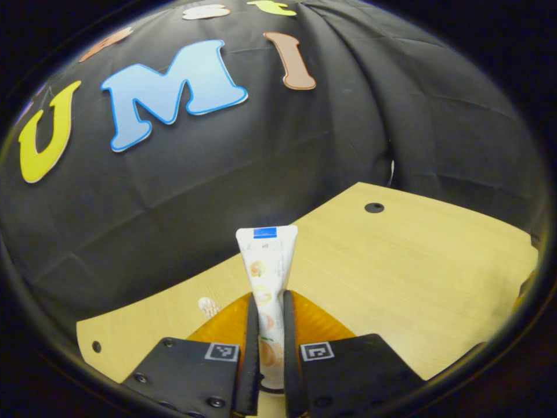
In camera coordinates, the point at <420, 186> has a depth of 24.5 in.
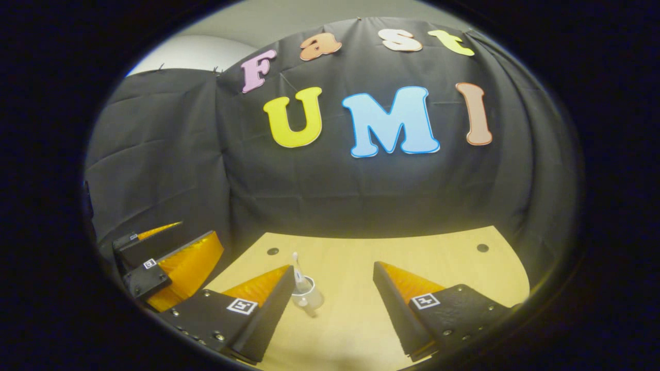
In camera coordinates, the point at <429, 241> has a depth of 21.5 in.
